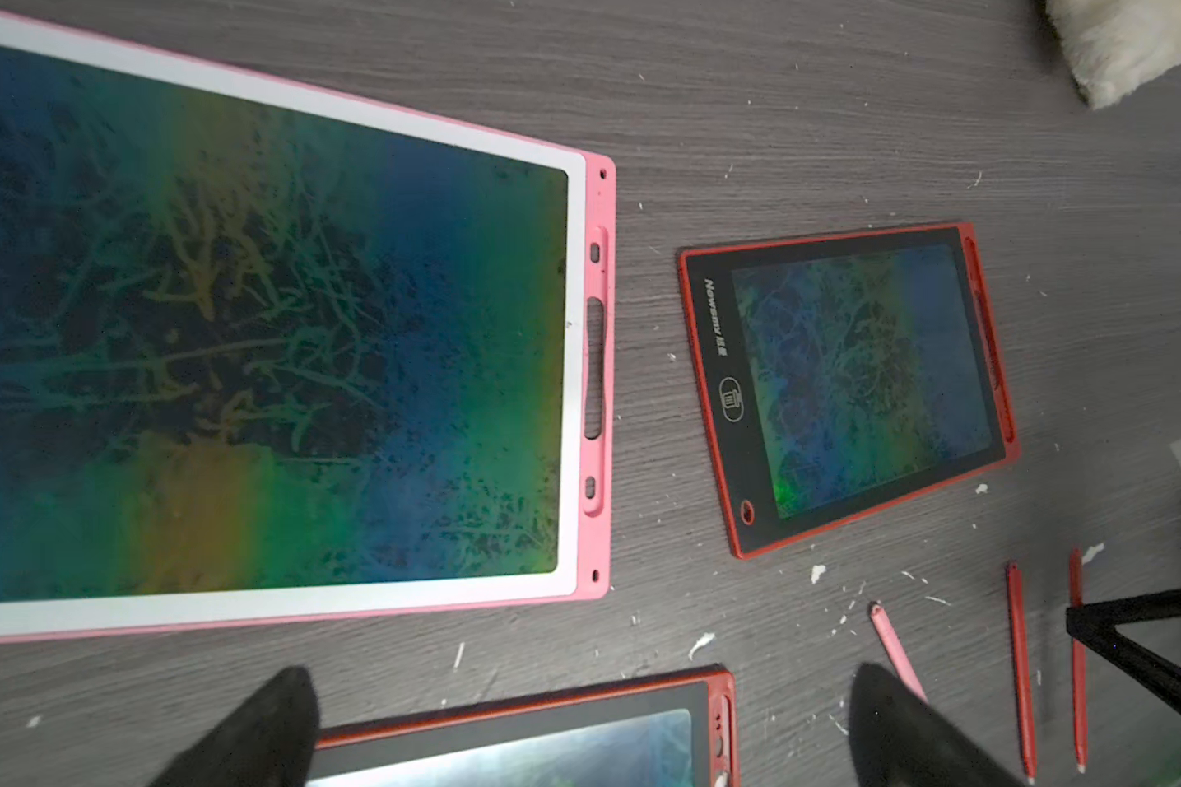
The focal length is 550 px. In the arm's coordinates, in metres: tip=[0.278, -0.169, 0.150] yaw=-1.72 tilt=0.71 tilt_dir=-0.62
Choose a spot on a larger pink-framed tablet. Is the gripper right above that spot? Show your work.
Larger pink-framed tablet: at (186, 369)
Where the gripper would land: (441, 582)
Offset right in the image ≈ -0.091 m
Offset up in the image ≈ 0.072 m
Image right, in the arm's axes = (cos(yaw), sin(yaw)) = (cos(-1.72), sin(-1.72)) = (-0.149, -0.989)
Image up, in the arm's axes = (-sin(yaw), cos(yaw)) = (0.989, -0.149)
Move = offset right × image right + offset up × image up = -0.091 × (-0.149, -0.989) + 0.072 × (0.989, -0.149) = (0.085, 0.079) m
Goal = tip + move = (0.278, -0.169) + (0.085, 0.079) = (0.363, -0.090) m
Length of the move = √(0.085² + 0.079²) = 0.116 m
Lined up (within 0.02 m)? 0.116 ≥ 0.02, so no
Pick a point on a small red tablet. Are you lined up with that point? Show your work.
Small red tablet: at (844, 348)
Where the gripper would land: (441, 582)
Offset right in the image ≈ 0.215 m
Offset up in the image ≈ 0.103 m
Image right, in the arm's axes = (cos(yaw), sin(yaw)) = (cos(-1.72), sin(-1.72)) = (-0.149, -0.989)
Image up, in the arm's axes = (-sin(yaw), cos(yaw)) = (0.989, -0.149)
Move = offset right × image right + offset up × image up = 0.215 × (-0.149, -0.989) + 0.103 × (0.989, -0.149) = (0.070, -0.228) m
Goal = tip + move = (0.278, -0.169) + (0.070, -0.228) = (0.348, -0.397) m
Length of the move = √(0.070² + (-0.228)²) = 0.239 m
Lined up (within 0.02 m)? 0.239 ≥ 0.02, so no
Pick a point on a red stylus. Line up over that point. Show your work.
Red stylus: at (1014, 578)
Where the gripper would land: (441, 582)
Offset right in the image ≈ 0.342 m
Offset up in the image ≈ -0.018 m
Image right, in the arm's axes = (cos(yaw), sin(yaw)) = (cos(-1.72), sin(-1.72)) = (-0.149, -0.989)
Image up, in the arm's axes = (-sin(yaw), cos(yaw)) = (0.989, -0.149)
Move = offset right × image right + offset up × image up = 0.342 × (-0.149, -0.989) + (-0.018) × (0.989, -0.149) = (-0.069, -0.336) m
Goal = tip + move = (0.278, -0.169) + (-0.069, -0.336) = (0.209, -0.505) m
Length of the move = √((-0.069)² + (-0.336)²) = 0.343 m
Lined up to begin with (within 0.02 m)? 0.343 ≥ 0.02, so no
